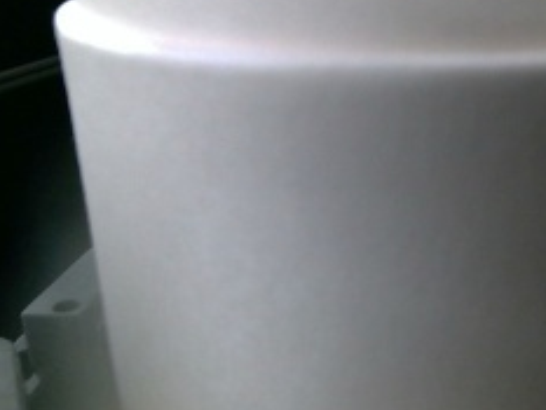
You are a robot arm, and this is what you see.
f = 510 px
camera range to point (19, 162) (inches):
49.4
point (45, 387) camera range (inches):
2.8
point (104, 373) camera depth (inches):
2.9
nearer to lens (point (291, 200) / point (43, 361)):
point (291, 200)
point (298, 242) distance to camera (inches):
1.8
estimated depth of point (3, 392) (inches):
2.5
